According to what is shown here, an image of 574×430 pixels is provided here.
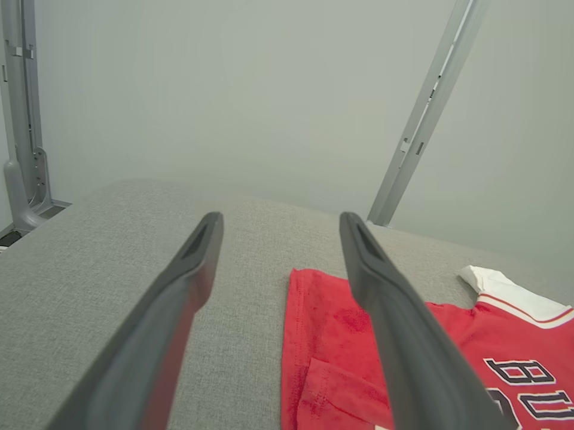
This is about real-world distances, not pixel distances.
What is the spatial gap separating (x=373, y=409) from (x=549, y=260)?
1097 mm

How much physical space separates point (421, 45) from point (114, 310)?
812mm

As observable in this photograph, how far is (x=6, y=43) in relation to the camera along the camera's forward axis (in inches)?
23.23

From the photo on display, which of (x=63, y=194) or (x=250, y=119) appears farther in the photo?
(x=63, y=194)

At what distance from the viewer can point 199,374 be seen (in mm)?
231

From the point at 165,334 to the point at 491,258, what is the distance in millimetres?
658

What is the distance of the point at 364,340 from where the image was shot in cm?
29.3

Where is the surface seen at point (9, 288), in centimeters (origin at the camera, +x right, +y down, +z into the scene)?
(-25.9, 7.0, 25.1)

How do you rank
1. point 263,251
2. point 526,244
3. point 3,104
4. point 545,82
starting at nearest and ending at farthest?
1. point 263,251
2. point 3,104
3. point 545,82
4. point 526,244

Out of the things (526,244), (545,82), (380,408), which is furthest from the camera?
(526,244)

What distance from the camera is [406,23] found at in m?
0.67

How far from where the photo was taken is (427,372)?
0.192 feet

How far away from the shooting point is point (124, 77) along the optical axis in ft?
2.29

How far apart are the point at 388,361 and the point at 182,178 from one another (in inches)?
32.73

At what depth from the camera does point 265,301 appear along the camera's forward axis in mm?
309

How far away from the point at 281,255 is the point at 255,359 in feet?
0.49

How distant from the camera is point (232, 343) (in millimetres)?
260

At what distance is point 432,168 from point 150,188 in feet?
2.42

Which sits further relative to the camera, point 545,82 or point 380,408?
point 545,82

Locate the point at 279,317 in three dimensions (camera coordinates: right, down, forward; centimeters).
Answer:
(-0.8, 10.3, 29.6)

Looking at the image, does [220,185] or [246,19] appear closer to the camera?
[246,19]

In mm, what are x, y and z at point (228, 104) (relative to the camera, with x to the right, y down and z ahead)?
(-151, -287, 738)

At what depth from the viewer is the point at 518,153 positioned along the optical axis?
0.82 m
